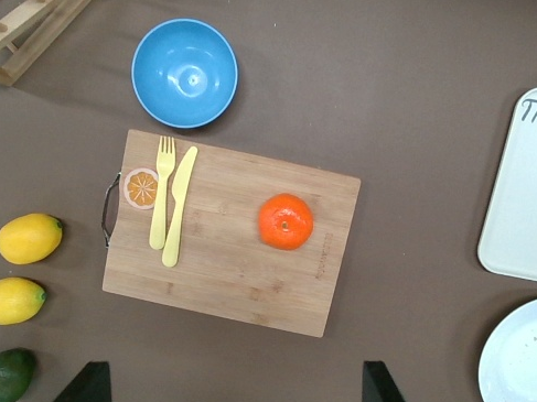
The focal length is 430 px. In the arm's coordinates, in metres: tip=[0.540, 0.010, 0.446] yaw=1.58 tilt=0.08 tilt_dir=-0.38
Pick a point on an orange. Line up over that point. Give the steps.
Orange: at (285, 215)
Where the gripper would land: (266, 207)
Offset right in the picture: about 0.024 m
Offset up in the picture: about -0.008 m
Picture right, in the arm's axes = (cos(yaw), sin(yaw)) = (cos(1.58), sin(1.58)) = (-0.009, 1.000)
Picture up, in the arm's axes = (-sin(yaw), cos(yaw)) = (-1.000, -0.009)
Move = offset right * picture right + offset up * picture up = 0.024 * (-0.009, 1.000) + (-0.008) * (-1.000, -0.009) = (0.008, 0.024) m
Goal = tip + move = (0.540, 0.010) + (0.008, 0.024) = (0.548, 0.034) m
Length of the move = sqrt(0.008^2 + 0.024^2) = 0.025 m
Already lined up (within 0.02 m)? 0.025 >= 0.02, so no
